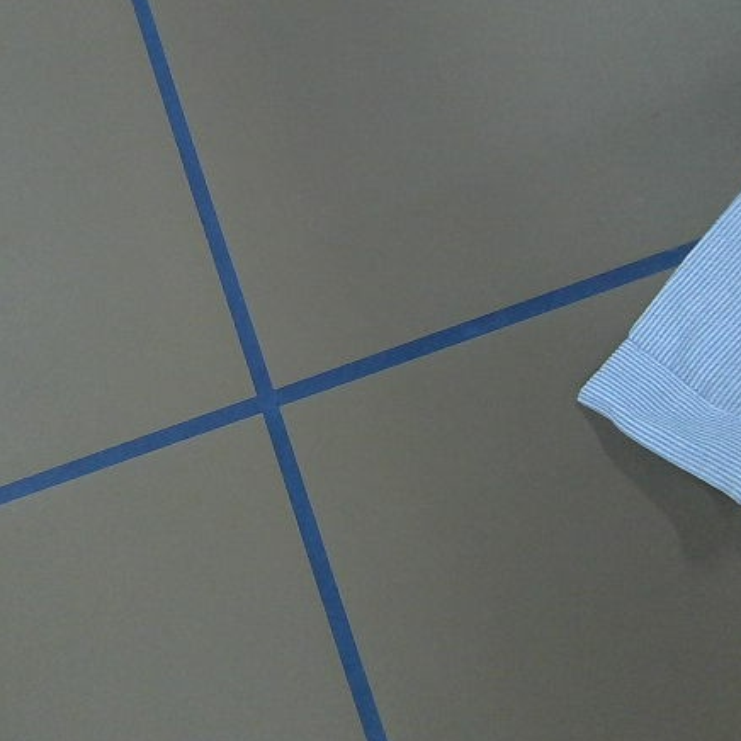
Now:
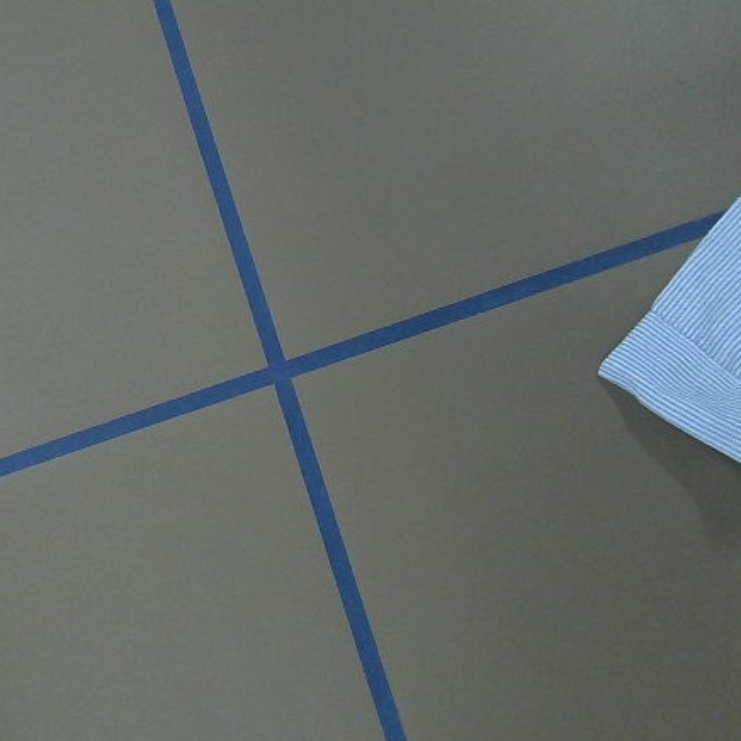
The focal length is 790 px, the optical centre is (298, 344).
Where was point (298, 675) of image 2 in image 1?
[287, 699]
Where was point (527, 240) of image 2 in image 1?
[507, 270]
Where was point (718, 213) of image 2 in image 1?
[691, 242]
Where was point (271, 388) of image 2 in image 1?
[259, 417]
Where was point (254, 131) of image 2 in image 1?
[241, 167]
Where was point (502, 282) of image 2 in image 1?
[483, 312]
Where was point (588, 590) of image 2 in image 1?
[570, 613]
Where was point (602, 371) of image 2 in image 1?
[581, 398]
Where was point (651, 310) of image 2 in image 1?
[628, 337]
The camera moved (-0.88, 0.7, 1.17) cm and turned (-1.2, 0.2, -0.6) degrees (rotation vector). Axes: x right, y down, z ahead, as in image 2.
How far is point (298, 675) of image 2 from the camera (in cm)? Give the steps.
Match in image 1: (287, 699)
Lens distortion: small
Corrected for the turn = (287, 699) rotated by (1.2, -0.2, 0.6) degrees = (281, 679)
Shift in x = 281 - 298 = -17 px
Pixels from centre = 281 - 298 = -17 px
Depth = (focal length · move right - pixels from centre · move ahead) / shift = (790 · (-0.88) - (-17) · 1.17) / (-17) = (-695.2 - (-19.89)) / (-17) = -675.31 / (-17) = 39.7 cm
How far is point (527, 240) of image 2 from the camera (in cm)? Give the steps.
Match in image 1: (507, 270)
Lens distortion: small
Corrected for the turn = (507, 270) rotated by (1.2, -0.2, 0.6) degrees = (505, 256)
Shift in x = 505 - 527 = -22 px
Pixels from centre = 505 - 298 = 207 px
Depth = (focal length · move right - pixels from centre · move ahead) / shift = (790 · (-0.88) - 207 · 1.17) / (-22) = (-695.2 - 242.19) / (-22) = -937.39 / (-22) = 42.6 cm
